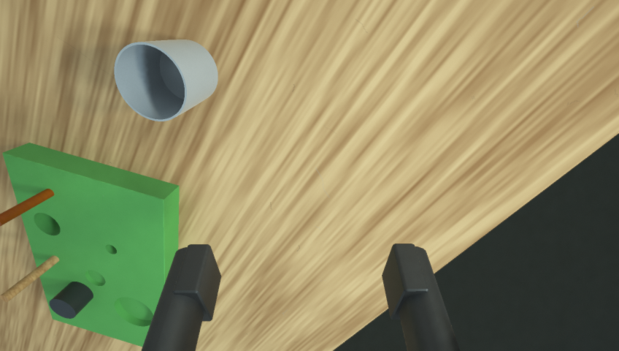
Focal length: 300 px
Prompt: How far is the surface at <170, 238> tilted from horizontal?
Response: Around 90 degrees.

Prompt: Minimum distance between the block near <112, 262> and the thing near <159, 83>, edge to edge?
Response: Around 0.067 meters.

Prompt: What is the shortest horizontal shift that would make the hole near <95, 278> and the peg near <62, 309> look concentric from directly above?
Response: Around 0.029 meters.

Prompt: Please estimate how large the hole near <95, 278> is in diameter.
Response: Around 0.019 meters.

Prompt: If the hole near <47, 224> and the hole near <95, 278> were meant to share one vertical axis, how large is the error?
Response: Around 0.059 meters.

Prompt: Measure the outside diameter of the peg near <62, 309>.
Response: Around 0.024 meters.

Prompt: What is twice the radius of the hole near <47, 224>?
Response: Around 0.022 meters.

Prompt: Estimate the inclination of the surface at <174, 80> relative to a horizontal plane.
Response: Around 0 degrees.

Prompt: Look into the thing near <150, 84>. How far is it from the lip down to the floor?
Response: Around 0.035 meters.

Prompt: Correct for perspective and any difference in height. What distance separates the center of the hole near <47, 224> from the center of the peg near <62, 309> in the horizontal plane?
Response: Around 0.074 meters.

